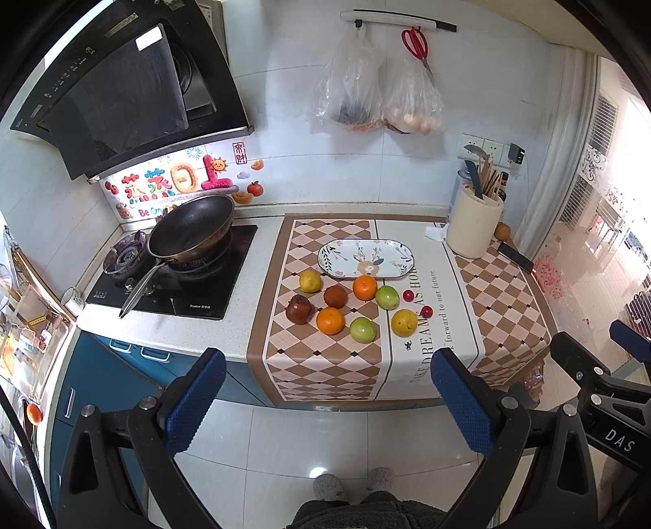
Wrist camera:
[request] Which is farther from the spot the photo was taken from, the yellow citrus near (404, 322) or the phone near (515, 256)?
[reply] The phone.
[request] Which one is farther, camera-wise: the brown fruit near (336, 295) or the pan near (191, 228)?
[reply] The pan.
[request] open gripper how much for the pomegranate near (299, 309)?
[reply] 5.9 centimetres.
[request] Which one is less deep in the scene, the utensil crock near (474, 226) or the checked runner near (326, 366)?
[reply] The checked runner.
